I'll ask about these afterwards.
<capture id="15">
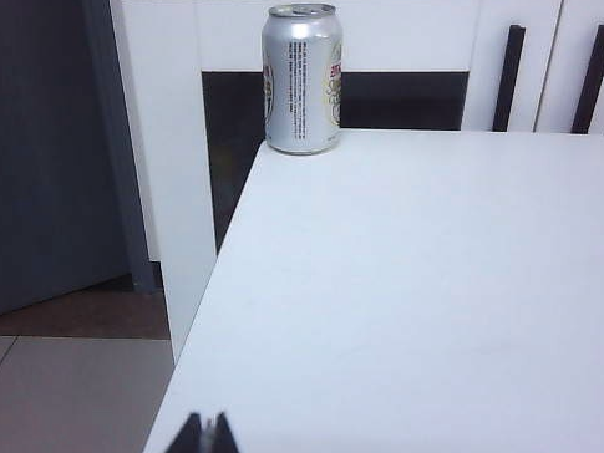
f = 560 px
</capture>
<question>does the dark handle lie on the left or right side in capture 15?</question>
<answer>right</answer>
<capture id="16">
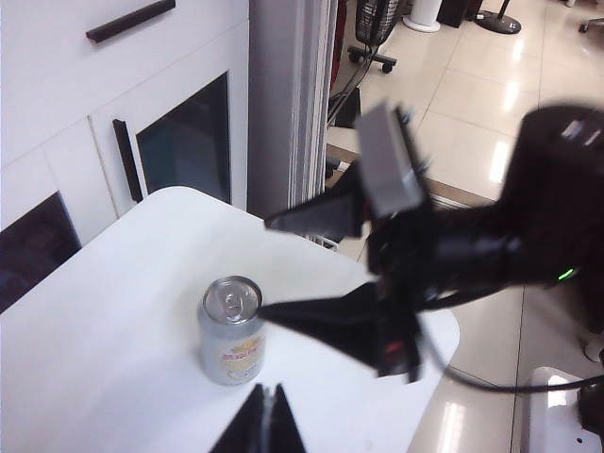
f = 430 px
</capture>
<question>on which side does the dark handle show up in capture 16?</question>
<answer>left</answer>
